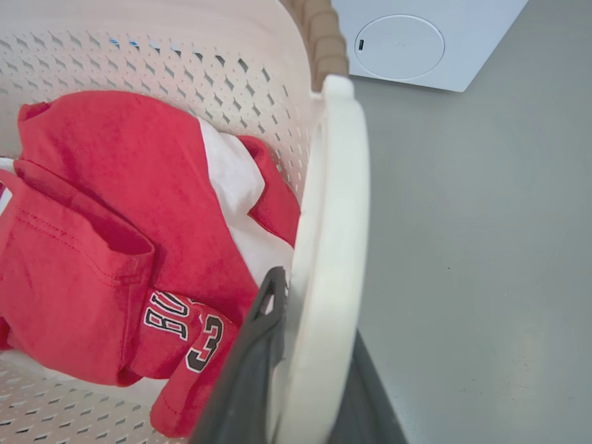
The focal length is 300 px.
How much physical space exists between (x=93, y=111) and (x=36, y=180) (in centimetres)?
4.5

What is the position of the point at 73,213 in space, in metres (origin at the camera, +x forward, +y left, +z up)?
(0.136, 0.101, 0.004)

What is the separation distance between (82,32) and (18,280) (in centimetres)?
12.8

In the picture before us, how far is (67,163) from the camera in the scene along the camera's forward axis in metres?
0.15

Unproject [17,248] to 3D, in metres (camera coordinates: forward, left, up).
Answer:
(0.139, 0.132, -0.012)

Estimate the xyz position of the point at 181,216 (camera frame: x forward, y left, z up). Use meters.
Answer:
(0.147, 0.056, 0.002)

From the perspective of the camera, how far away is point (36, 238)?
13.8 cm

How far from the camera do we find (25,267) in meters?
0.14

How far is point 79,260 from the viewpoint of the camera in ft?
0.44

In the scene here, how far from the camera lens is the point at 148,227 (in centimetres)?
14.5

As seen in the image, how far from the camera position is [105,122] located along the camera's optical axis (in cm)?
15.6

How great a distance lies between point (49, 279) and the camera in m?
0.14

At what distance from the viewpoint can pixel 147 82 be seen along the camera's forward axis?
171mm

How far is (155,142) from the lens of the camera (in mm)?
153
